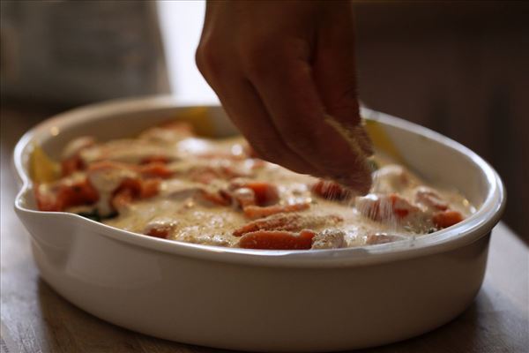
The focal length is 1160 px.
**Question:** Find which of the dish rim @ x=271, y=259 and the spot at pixel x=394, y=203 lies farther from the camera.
**Answer:** the spot at pixel x=394, y=203

**Question:** Is the spot at pixel x=18, y=286 at less than 10 inches from the camera?
**Answer:** no

**Question:** What's the depth of the spot at pixel x=469, y=184 in this frame?
**Answer:** 31.0 inches

